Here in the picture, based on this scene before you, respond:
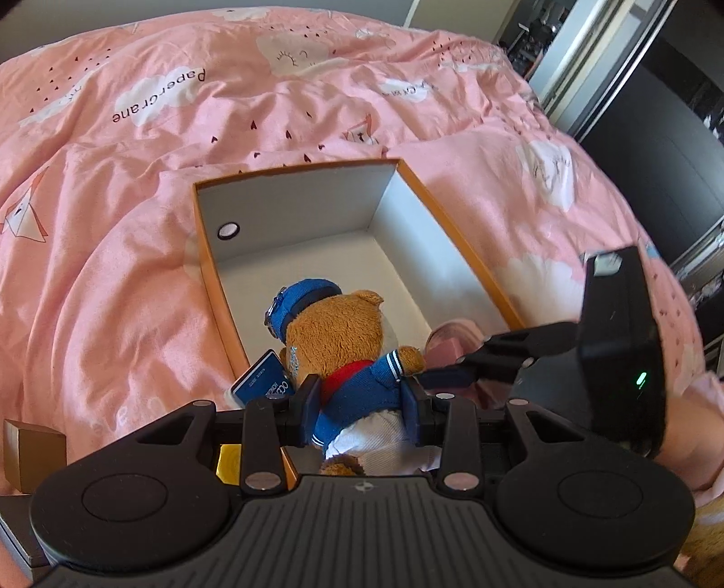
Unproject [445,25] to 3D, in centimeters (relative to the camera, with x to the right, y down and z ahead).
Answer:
(50.5, -169.0, 150.2)

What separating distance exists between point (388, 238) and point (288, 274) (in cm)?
12.5

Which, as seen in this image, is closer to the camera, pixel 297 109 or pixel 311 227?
pixel 311 227

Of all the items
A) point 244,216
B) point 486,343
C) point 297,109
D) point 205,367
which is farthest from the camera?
point 297,109

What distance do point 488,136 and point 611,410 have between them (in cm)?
52.5

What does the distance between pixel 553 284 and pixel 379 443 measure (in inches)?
12.89

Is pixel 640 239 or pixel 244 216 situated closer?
pixel 244 216

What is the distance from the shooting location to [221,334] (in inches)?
11.20

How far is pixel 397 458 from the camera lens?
0.127 m

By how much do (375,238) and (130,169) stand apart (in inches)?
13.28

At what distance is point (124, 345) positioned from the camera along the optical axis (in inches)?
9.74

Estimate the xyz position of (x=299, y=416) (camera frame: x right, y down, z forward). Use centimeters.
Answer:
(-2.0, 3.6, 10.3)

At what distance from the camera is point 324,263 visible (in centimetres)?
38.0

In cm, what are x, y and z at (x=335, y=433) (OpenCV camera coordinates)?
(-1.2, 5.4, 13.3)

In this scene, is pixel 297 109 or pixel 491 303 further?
pixel 297 109

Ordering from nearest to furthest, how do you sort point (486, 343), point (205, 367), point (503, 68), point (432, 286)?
point (486, 343) < point (205, 367) < point (432, 286) < point (503, 68)

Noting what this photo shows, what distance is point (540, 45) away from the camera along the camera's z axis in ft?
9.182

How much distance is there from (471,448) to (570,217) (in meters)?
0.594

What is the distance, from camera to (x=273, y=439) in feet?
0.252

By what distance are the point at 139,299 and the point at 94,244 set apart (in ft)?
0.336

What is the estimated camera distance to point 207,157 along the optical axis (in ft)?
1.248

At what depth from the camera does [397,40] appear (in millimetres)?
804

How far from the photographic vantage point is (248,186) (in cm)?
27.0
